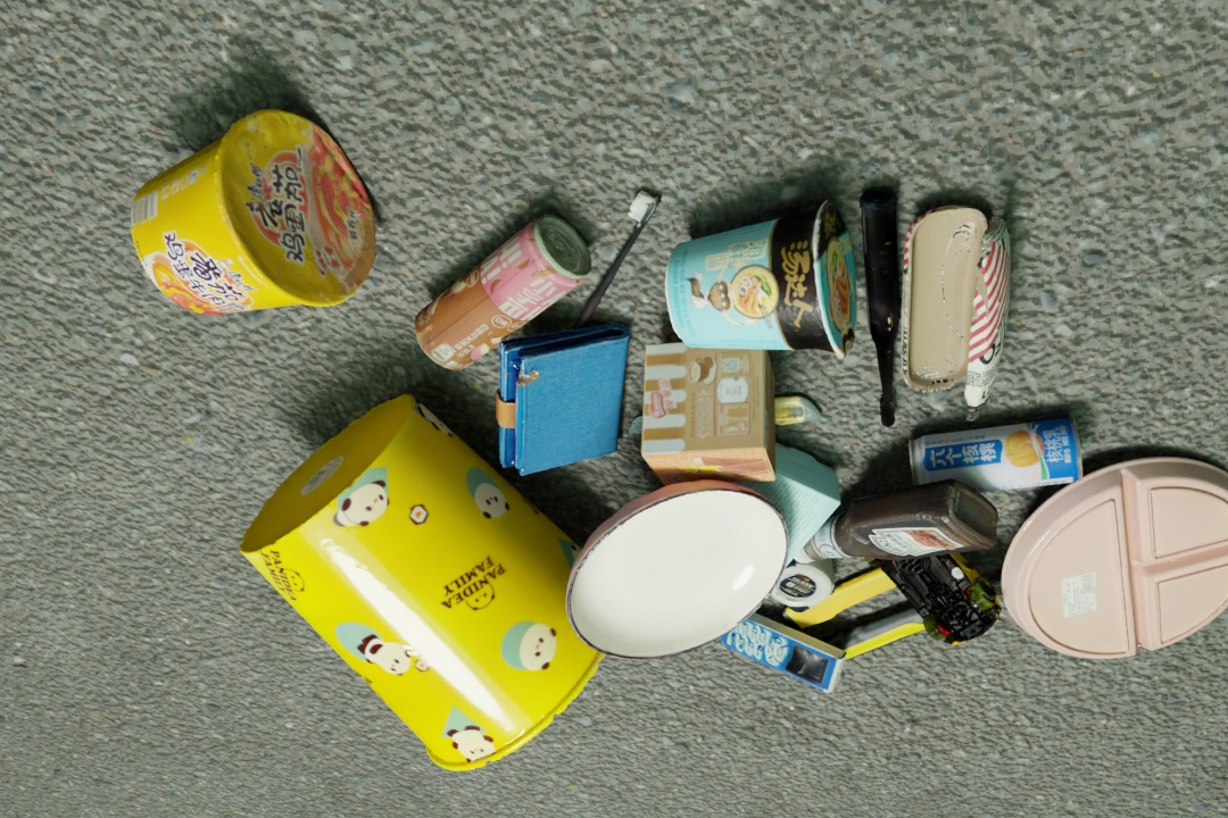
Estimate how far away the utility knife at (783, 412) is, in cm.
89.0
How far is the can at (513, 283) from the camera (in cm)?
80.1
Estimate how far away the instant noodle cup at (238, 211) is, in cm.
74.5
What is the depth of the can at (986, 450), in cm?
86.3
